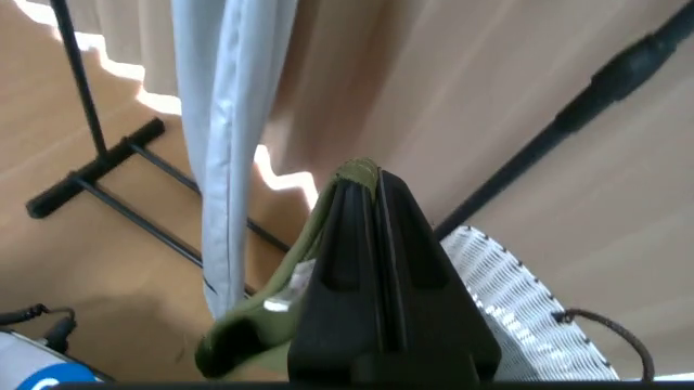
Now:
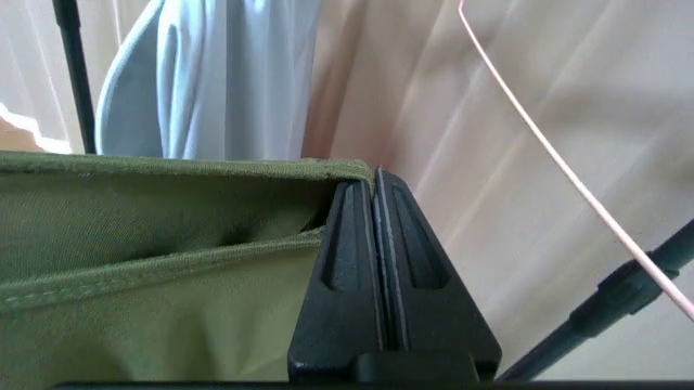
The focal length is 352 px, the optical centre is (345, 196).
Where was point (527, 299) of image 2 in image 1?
[505, 154]
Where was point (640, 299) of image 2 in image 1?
[632, 82]
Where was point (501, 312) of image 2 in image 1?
[479, 167]
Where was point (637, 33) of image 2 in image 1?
out of view
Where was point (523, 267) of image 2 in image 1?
[508, 118]
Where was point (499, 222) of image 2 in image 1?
[493, 68]
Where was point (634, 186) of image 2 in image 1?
[639, 25]
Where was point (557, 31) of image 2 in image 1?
out of view
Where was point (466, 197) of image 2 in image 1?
[465, 38]
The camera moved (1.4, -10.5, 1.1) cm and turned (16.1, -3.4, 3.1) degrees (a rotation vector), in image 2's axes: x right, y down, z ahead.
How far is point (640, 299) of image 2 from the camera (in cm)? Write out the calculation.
Same point in image 1: (632, 82)
Lens distortion: small
Corrected for the turn = (632, 82) rotated by (-16.1, 3.4, -3.1) degrees = (647, 166)
Shift in y = 166 - 299 = -133 px
Pixels from centre = 166 - 196 = -30 px
Depth = (focal length · move down - pixels from centre · move ahead) / shift = (352 · (-10.5) - (-30) · 1.1) / (-133) = (-3696 - (-33)) / (-133) = -3663 / (-133) = 27.5 cm
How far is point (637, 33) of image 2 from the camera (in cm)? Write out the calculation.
Same point in image 1: out of view, so can't triangulate
Depth ≈ 39.5 cm
